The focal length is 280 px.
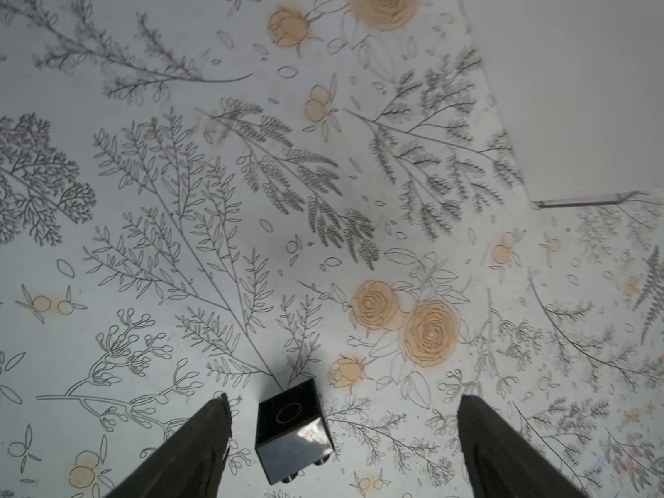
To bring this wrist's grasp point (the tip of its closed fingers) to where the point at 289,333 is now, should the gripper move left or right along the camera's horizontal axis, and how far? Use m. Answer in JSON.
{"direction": "left", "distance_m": 0.026}

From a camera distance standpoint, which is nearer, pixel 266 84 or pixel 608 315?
pixel 266 84

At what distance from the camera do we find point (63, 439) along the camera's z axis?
13.5 centimetres

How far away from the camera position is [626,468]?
0.210 metres

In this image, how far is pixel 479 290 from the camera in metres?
0.173

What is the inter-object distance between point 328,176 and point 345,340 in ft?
0.280

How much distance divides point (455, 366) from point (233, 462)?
13.8 cm

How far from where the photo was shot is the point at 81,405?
5.31 inches

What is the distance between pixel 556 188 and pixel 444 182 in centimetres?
6.2

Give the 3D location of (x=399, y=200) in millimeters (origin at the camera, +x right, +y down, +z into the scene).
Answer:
(38, -26, 158)

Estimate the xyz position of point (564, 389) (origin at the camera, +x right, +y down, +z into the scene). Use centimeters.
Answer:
(16.4, 9.3, 19.2)

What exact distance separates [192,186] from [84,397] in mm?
106

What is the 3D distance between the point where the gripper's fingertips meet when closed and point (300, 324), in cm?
6.2

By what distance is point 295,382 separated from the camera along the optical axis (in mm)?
155

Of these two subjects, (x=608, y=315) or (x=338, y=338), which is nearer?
(x=338, y=338)

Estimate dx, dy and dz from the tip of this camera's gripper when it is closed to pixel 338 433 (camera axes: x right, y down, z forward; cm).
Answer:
(0.1, 4.9, 6.7)

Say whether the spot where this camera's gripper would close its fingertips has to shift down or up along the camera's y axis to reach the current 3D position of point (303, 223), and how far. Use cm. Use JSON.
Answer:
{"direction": "up", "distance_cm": 6.4}

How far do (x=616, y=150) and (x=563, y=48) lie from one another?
4.9 centimetres

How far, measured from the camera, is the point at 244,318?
0.147 meters

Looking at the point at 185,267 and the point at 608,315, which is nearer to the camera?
the point at 185,267

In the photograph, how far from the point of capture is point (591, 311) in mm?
192

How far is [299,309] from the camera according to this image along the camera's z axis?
152 mm

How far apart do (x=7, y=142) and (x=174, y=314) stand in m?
0.096

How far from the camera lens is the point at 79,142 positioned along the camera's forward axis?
12.7cm

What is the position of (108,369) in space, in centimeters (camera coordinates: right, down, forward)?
(-10.7, 5.4, 13.6)
